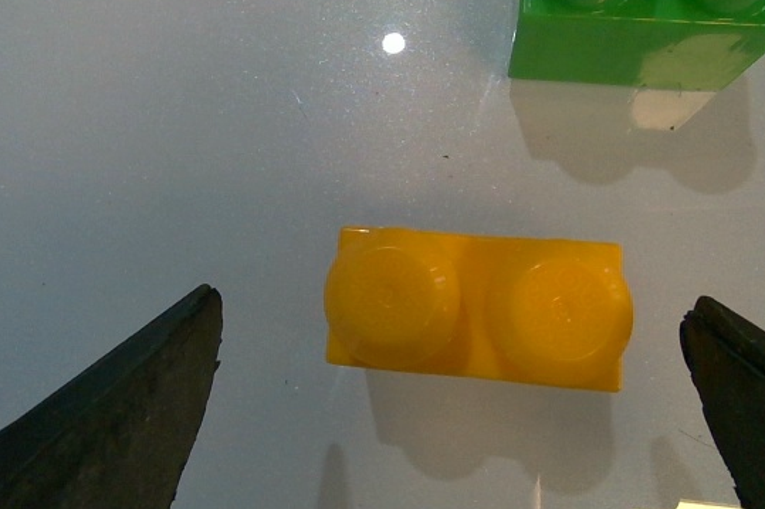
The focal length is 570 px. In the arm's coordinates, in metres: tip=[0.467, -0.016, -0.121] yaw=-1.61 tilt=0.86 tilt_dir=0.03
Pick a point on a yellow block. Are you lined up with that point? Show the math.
Yellow block: at (480, 308)
Where the gripper would land if it went straight down: (448, 309)
Offset right in the picture ≈ 0.007 m
Offset up in the picture ≈ 0.003 m
Picture right, in the arm's axes = (cos(yaw), sin(yaw)) = (cos(-1.61), sin(-1.61)) = (-0.039, -0.999)
Picture up, in the arm's axes = (-sin(yaw), cos(yaw)) = (0.999, -0.039)
Move = offset right × picture right + offset up × picture up = 0.007 × (-0.039, -0.999) + 0.003 × (0.999, -0.039) = (0.003, -0.007) m
Target = tip + move = (0.467, -0.016) + (0.003, -0.007) = (0.470, -0.023) m
Length of the move = √(0.003² + (-0.007)²) = 0.008 m
Lined up (within 0.02 m)? 0.008 < 0.02, so yes
